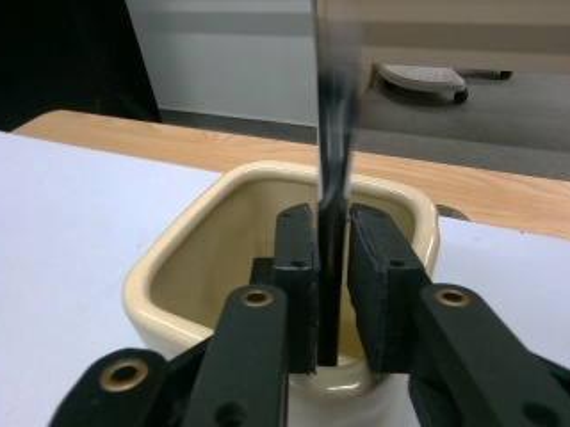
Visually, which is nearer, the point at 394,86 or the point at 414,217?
the point at 414,217

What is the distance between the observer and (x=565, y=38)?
1.022 m

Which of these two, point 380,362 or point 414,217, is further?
point 414,217

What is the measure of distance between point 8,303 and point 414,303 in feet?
0.927

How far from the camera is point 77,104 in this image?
1.310 meters

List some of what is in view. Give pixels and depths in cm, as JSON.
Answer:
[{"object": "thin dark rod", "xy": [332, 223], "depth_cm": 9.0}, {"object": "cup", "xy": [187, 292], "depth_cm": 13.4}]

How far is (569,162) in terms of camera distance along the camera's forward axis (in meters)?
1.277

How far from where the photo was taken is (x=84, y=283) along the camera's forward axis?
0.868 ft

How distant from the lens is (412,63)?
123.8 cm

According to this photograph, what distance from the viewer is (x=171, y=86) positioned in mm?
1619

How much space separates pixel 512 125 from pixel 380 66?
0.634 metres

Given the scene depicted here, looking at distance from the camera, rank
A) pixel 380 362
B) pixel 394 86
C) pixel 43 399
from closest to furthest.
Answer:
pixel 380 362
pixel 43 399
pixel 394 86

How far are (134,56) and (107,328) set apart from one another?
4.428 feet

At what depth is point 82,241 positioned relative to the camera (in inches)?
11.80

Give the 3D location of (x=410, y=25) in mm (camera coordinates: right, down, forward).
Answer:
(384, -575, 1165)

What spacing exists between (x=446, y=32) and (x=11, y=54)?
1254 mm

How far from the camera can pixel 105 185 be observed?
35.5 cm

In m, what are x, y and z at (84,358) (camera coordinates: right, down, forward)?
(-0.112, 0.082, 0.220)
